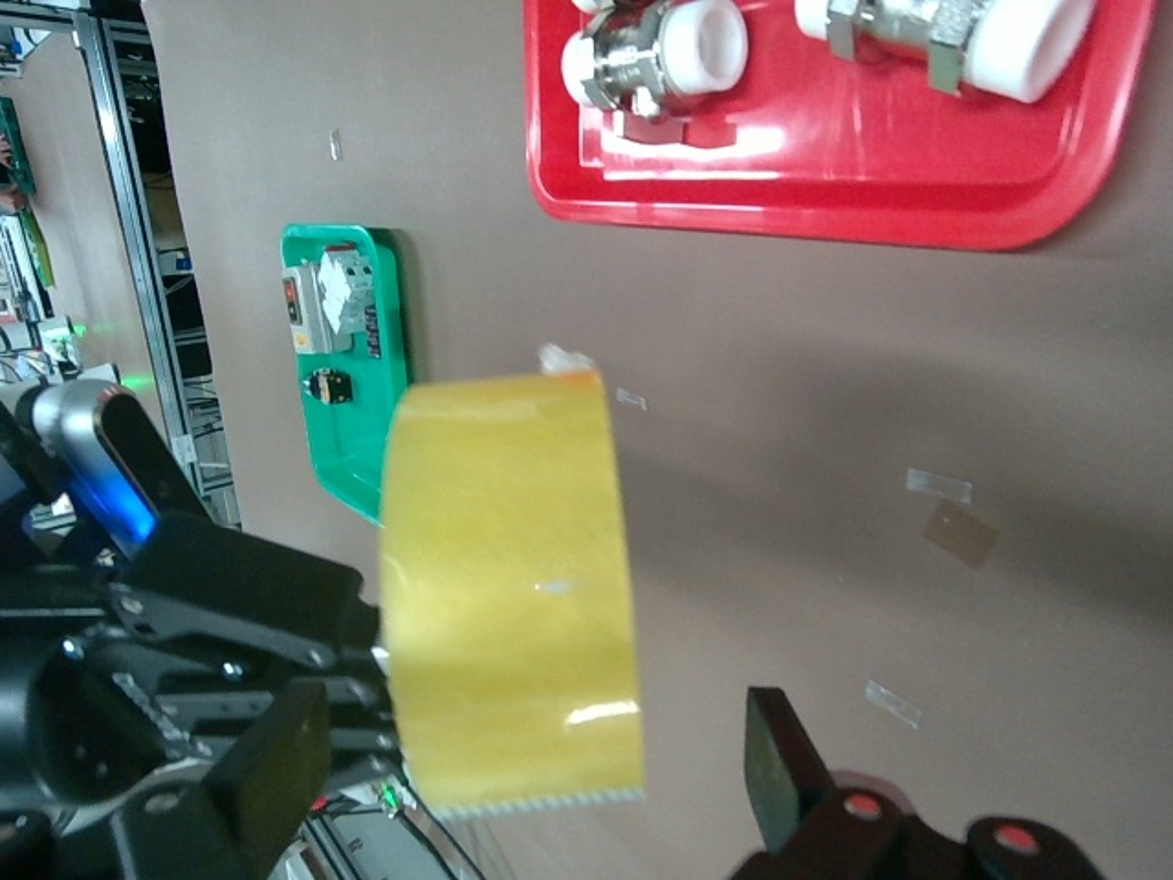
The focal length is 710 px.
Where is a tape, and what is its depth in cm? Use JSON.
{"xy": [510, 589], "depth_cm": 15.5}
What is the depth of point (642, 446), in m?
0.492
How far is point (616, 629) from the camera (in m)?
0.152
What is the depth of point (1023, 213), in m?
0.260
